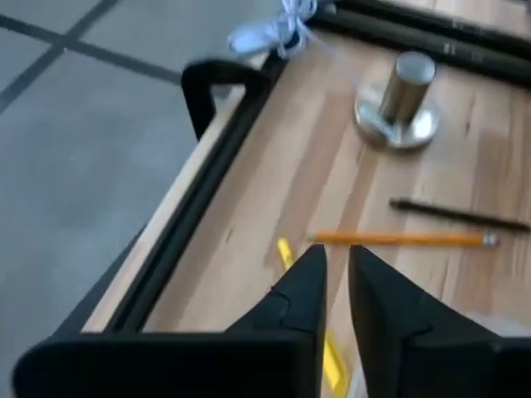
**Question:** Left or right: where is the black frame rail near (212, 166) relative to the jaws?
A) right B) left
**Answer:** B

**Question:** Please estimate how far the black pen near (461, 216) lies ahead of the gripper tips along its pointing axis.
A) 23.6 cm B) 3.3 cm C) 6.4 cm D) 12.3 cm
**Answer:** A

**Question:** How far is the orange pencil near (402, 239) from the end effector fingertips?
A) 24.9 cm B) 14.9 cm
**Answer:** A

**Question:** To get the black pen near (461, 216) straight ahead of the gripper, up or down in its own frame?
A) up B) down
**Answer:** B

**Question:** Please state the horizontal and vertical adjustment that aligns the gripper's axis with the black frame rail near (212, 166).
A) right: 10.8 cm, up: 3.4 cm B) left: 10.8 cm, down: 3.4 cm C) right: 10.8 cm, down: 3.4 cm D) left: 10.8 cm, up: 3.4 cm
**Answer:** B

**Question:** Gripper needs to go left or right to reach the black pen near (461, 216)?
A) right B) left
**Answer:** A

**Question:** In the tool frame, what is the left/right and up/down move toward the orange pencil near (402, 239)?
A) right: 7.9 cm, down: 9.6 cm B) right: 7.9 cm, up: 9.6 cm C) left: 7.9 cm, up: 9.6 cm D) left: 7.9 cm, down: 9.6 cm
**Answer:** A

